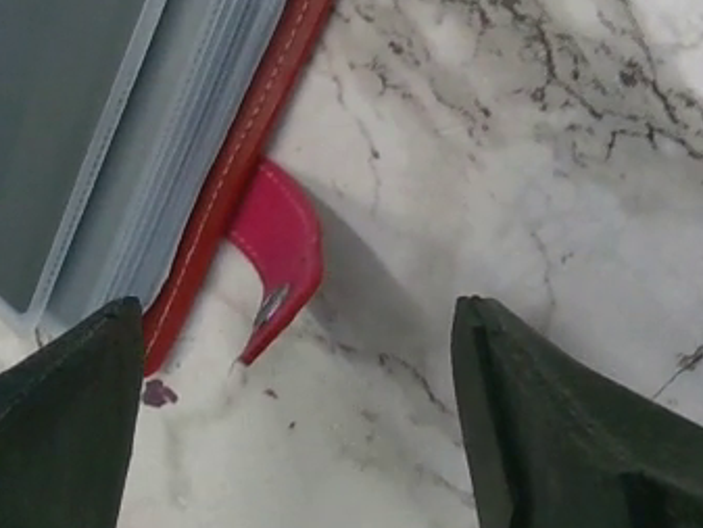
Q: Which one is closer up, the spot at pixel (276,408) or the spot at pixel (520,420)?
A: The spot at pixel (520,420).
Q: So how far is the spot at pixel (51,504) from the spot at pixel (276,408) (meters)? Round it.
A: 0.09 metres.
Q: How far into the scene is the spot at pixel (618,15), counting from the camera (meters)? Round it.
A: 0.15 metres.
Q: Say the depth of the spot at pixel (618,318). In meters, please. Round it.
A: 0.17 metres.
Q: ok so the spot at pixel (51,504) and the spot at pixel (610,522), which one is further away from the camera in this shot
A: The spot at pixel (51,504).
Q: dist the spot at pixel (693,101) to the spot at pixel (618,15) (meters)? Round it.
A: 0.02 metres.
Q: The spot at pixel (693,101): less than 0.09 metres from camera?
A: No.
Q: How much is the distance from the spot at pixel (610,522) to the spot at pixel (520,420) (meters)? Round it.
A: 0.03 metres.
